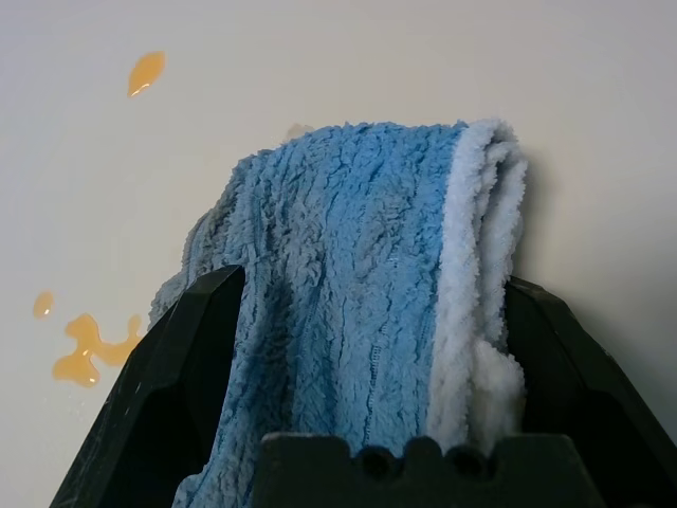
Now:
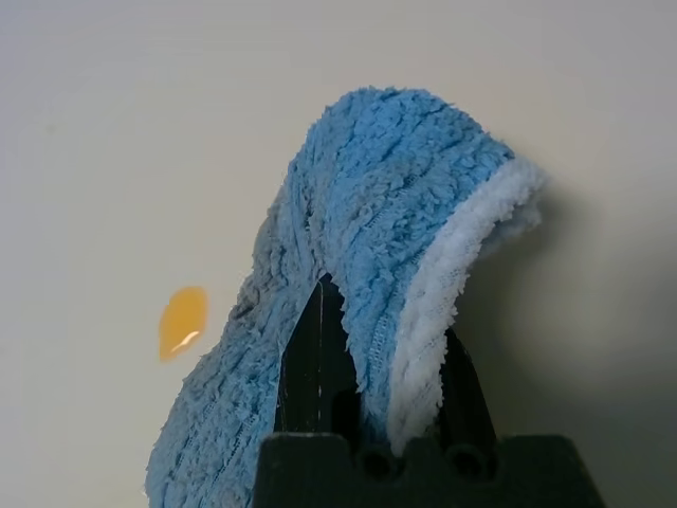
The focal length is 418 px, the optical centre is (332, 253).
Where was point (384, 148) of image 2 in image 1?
moved
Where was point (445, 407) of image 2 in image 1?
on the gripper
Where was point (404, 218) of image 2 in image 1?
moved
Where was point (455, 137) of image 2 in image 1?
moved
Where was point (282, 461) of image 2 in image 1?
on the gripper
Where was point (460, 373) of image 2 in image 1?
on the gripper
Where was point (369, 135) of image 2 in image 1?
moved
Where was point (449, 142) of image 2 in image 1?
moved
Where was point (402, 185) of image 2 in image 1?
moved
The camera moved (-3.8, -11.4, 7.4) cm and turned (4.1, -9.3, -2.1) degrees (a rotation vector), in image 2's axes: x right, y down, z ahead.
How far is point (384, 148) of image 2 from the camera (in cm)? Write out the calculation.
In image 1: it moved, so can't triangulate
Estimated depth ≈ 10.3 cm
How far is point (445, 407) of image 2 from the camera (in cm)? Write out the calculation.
In image 1: it moves with the camera, so can't triangulate
Estimated depth ≈ 8.0 cm
